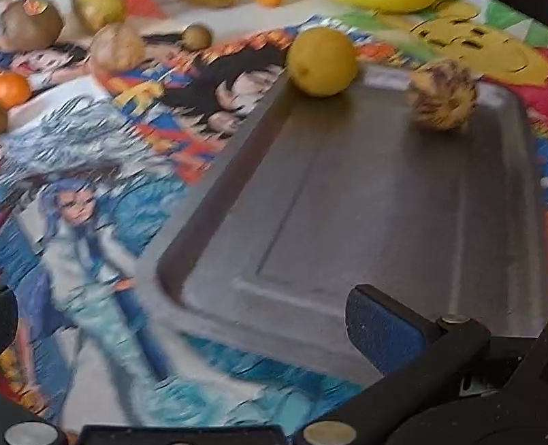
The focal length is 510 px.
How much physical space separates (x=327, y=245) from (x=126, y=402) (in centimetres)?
13.5

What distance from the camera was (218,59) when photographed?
1.470 ft

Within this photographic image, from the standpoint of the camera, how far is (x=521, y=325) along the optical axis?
0.755 feet

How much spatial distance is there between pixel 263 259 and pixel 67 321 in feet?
0.346

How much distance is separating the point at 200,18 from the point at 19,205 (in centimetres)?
34.4

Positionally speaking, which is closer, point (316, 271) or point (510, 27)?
point (316, 271)

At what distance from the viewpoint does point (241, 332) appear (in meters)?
0.227

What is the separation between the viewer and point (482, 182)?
319 millimetres

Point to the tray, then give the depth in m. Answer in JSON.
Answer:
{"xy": [346, 228], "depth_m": 0.290}

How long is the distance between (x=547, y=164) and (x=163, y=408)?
297 mm

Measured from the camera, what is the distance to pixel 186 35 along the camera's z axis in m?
0.453

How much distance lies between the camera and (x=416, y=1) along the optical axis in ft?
1.748

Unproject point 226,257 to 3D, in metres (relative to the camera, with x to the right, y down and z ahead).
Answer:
(-0.025, 0.019, 0.271)

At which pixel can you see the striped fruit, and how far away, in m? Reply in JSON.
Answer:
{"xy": [443, 94], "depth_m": 0.337}

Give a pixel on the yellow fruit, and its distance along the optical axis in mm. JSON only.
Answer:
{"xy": [320, 62], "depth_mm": 375}

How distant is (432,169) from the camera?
33.1 cm

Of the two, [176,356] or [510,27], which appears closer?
[176,356]

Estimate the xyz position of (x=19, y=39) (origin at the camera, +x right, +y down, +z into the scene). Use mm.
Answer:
(-248, -180, 435)

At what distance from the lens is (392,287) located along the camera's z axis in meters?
0.258

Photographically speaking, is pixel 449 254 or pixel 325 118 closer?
pixel 449 254
